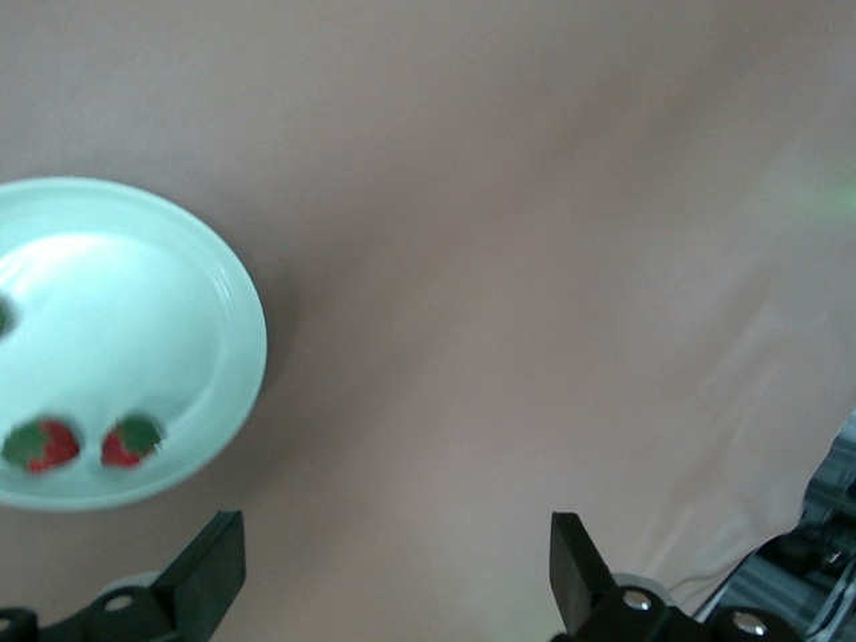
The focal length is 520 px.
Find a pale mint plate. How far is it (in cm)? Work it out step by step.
Position in the image: (138, 317)
Edges: (133, 187), (133, 500)
Apparent size = 500 - 187 = 313 px
Actual size ≈ 19.9 cm
Depth = focal length · actual size / apparent size = 520 · 19.9 / 313 = 33.1 cm
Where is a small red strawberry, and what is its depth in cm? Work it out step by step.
Position in the image: (43, 444)
Edges: (26, 423), (49, 468)
Apparent size = √((49 - 26)² + (468 - 423)²) = 51 px
Actual size ≈ 3.0 cm
Depth = focal length · actual size / apparent size = 520 · 3.0 / 51 = 30.6 cm
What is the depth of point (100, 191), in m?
0.299
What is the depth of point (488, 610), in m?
0.527
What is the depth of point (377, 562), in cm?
45.4
